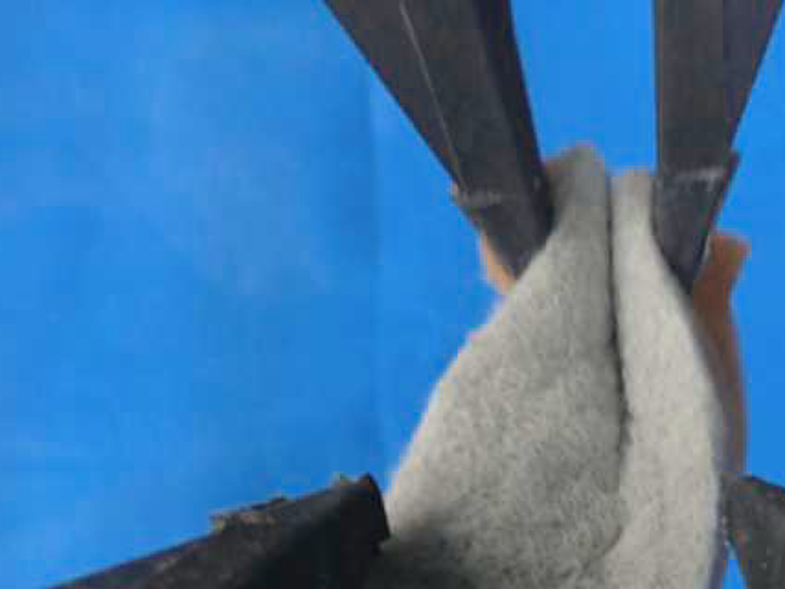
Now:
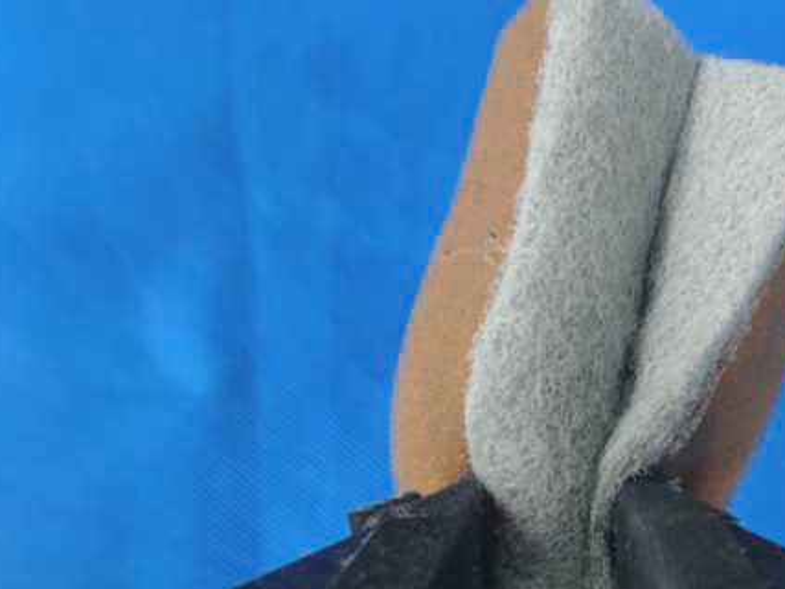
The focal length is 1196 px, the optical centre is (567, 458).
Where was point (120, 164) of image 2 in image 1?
[282, 440]
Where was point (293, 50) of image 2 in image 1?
[414, 350]
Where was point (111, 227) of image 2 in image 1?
[274, 487]
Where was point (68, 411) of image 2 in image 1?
out of view
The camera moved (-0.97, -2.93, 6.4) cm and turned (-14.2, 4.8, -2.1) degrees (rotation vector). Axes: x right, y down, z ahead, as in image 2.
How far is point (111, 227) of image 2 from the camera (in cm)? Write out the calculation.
Same point in image 1: (274, 487)
Lens distortion: small
With the camera's turn undone = (274, 487) rotated by (14.2, -4.8, 2.1) degrees = (160, 169)
Shift in y = 169 - 227 = -58 px
Pixels from centre = 169 - 458 = -289 px
Depth = (focal length * move down - pixels from centre * move ahead) / shift = (1196 * (-2.93) - (-289) * 6.4) / (-58) = (-3504.28 - (-1849.6)) / (-58) = -1654.68 / (-58) = 28.5 cm
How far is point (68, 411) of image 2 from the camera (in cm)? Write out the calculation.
Same point in image 1: out of view, so can't triangulate
Depth ~ 27.4 cm
